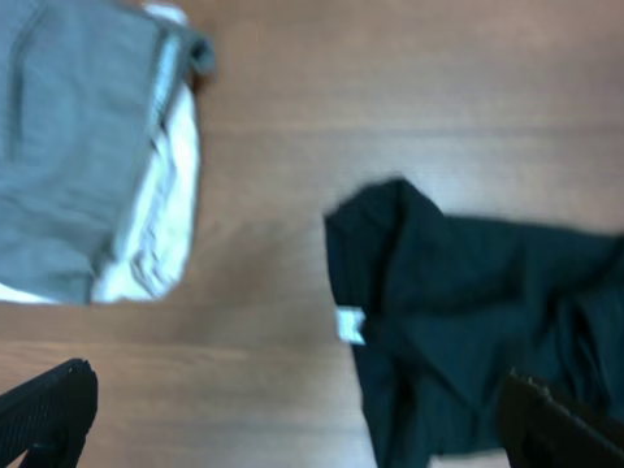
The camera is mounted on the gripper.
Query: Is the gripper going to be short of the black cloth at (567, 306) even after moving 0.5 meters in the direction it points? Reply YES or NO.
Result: NO
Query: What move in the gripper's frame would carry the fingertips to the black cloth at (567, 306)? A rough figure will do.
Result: Right 0.23 meters, down 0.14 meters, forward 0.23 meters
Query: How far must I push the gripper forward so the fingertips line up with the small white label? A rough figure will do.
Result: About 0.25 meters
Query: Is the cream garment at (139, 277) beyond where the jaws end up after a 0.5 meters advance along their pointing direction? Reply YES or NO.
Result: NO
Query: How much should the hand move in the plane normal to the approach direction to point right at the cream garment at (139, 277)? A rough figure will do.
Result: Left 0.15 meters, down 0.13 meters
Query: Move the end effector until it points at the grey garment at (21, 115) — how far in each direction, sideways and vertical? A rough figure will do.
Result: Left 0.22 meters, up 0.01 meters
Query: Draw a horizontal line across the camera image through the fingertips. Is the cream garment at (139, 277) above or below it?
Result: Above
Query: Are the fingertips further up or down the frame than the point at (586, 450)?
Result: Up
